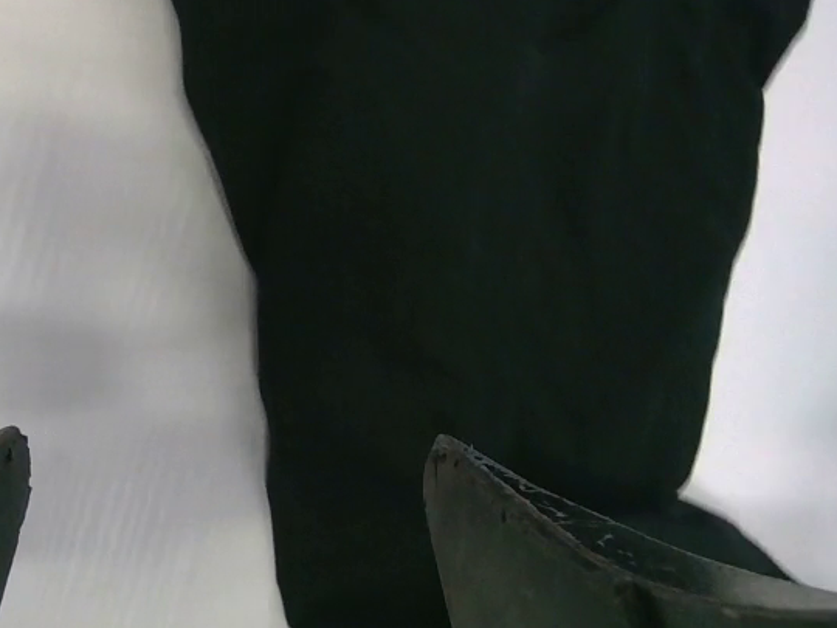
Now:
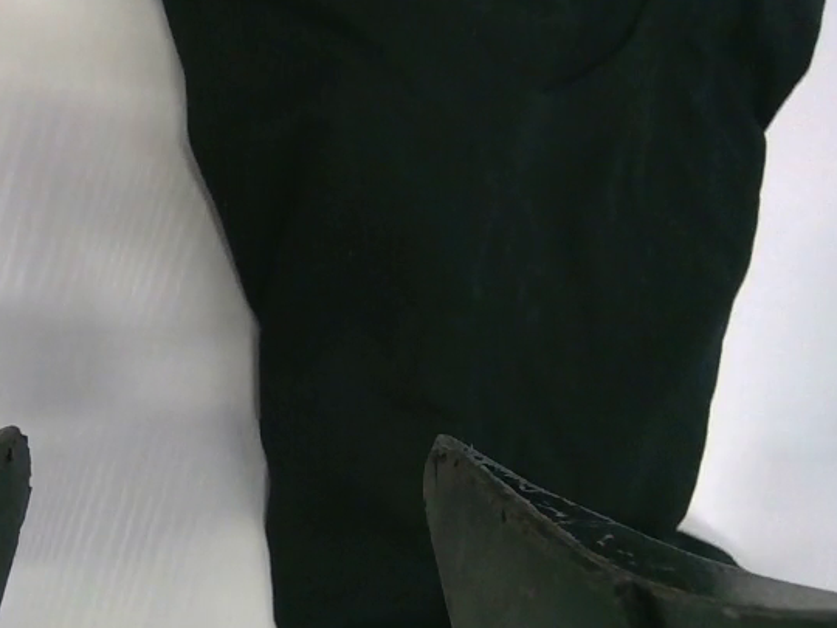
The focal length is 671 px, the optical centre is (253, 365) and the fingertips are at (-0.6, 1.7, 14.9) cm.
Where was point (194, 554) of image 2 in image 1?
[200, 551]
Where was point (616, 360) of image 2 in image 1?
[616, 314]
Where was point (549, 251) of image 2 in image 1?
[546, 206]
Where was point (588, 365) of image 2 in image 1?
[587, 319]
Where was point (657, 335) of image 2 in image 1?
[657, 290]
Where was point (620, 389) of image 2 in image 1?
[621, 344]
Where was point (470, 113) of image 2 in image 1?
[464, 64]
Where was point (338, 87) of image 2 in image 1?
[334, 37]
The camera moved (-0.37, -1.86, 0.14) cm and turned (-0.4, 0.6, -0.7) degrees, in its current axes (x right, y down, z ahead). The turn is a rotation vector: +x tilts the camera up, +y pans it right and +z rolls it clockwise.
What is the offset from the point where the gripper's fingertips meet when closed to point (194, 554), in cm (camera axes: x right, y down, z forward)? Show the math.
Match in image 1: (200, 551)
Lens distortion: small
Corrected for the turn = (200, 551) rotated by (0.4, -0.6, 0.7) degrees = (191, 545)
Shift in y = 545 - 554 = -9 px, too small to triangulate
Depth by eye ≈ 24.1 cm
Right of the camera = (x - centre x) × depth / focal length = (194 - 253) × 24.1 / 671 = -2.1 cm
Down from the camera = (y - centre y) × depth / focal length = (554 - 365) × 24.1 / 671 = 6.8 cm
Offset = (right, down, depth) - fingertips = (-2.1, 6.8, 24.1) - (-0.6, 1.7, 14.9) = (-1.5, 5.1, 9.2) cm
If I closed now, would that point be between the fingertips? no
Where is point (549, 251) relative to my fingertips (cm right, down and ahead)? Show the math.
Match in image 1: (546, 206)
Lens distortion: small
Corrected for the turn = (546, 206) rotated by (0.4, -0.6, 0.7) degrees = (540, 205)
Shift in y = 205 - 251 = -46 px
Pixels from centre = 205 - 365 = -160 px
Depth = (focal length × move down - pixels from centre × move ahead) / shift = (671 × (-1.86) - (-160) × 0.14) / (-46) = (-1248.06 - (-22.4)) / (-46) = -1225.66 / (-46) = 26.6 cm
Right of the camera = (x - centre x) × depth / focal length = (549 - 253) × 26.6 / 671 = 11.7 cm
Down from the camera = (y - centre y) × depth / focal length = (251 - 365) × 26.6 / 671 = -4.5 cm
Offset = (right, down, depth) - fingertips = (11.7, -4.5, 26.6) - (-0.6, 1.7, 14.9) = (12.3, -6.2, 11.7) cm
If I closed now, would that point be between the fingertips? no
